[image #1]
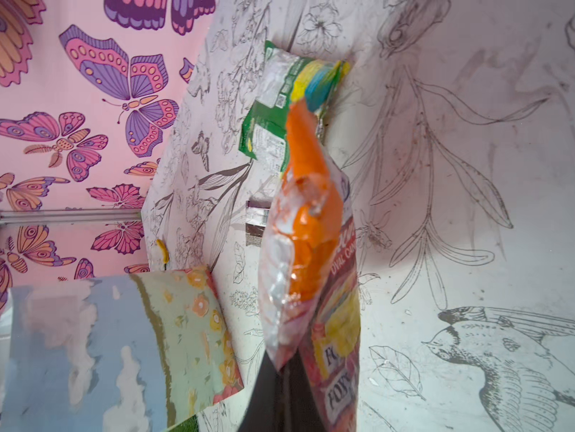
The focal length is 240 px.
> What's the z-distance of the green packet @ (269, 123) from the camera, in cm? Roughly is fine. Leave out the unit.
27
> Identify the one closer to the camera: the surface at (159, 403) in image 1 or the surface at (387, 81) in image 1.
surface at (387, 81) in image 1
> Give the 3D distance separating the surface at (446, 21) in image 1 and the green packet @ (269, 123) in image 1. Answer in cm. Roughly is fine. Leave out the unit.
17
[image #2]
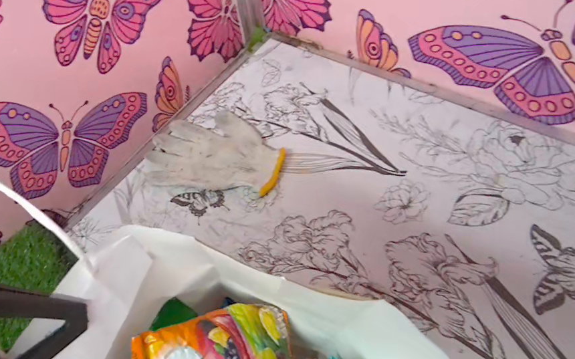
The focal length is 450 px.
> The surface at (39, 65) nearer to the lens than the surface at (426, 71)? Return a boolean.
true
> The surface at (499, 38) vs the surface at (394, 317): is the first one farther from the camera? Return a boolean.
true
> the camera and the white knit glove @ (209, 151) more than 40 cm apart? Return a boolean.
true
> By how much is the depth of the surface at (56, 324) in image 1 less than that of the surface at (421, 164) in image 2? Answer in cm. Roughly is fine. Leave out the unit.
38
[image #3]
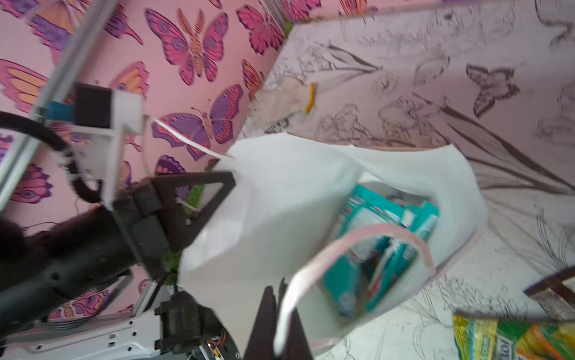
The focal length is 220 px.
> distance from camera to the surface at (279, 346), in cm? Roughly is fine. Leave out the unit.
7
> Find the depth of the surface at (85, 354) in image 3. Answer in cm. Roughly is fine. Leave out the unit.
31
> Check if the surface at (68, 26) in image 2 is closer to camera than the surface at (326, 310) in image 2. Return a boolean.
false
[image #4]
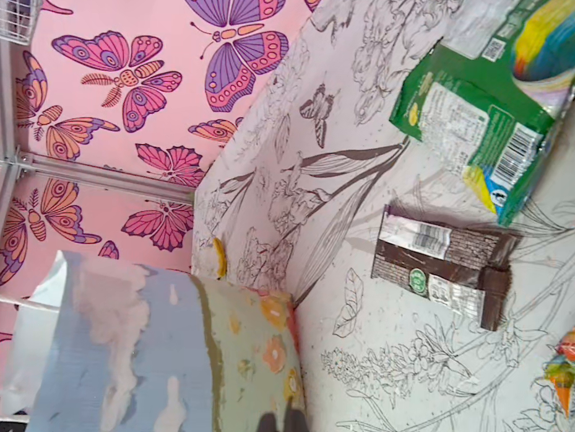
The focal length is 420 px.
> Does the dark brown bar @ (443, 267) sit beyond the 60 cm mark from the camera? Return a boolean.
false
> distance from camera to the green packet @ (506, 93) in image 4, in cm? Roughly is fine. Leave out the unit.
25
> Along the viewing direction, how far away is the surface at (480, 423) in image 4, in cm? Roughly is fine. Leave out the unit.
28
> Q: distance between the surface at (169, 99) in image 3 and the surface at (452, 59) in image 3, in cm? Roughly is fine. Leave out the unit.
63
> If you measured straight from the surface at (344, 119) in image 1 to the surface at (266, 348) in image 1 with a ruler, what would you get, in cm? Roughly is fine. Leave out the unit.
22
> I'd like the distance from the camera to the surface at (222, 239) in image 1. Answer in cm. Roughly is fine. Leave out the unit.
43
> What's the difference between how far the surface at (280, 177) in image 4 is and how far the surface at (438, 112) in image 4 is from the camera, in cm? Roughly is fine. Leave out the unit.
28
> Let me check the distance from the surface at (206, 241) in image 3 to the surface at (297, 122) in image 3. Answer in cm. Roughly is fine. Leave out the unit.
40
